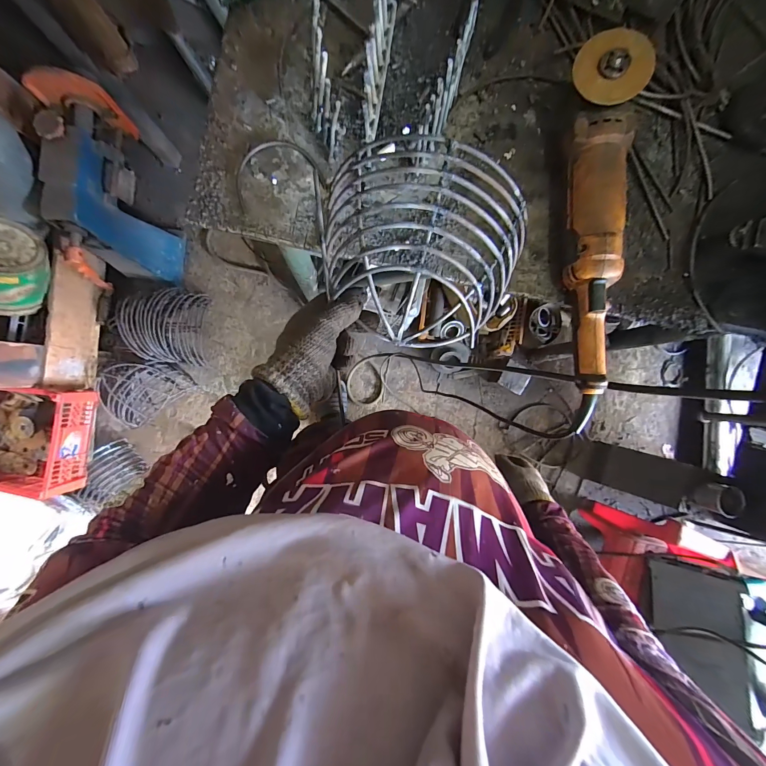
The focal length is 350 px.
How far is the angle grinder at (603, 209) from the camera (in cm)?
39.7
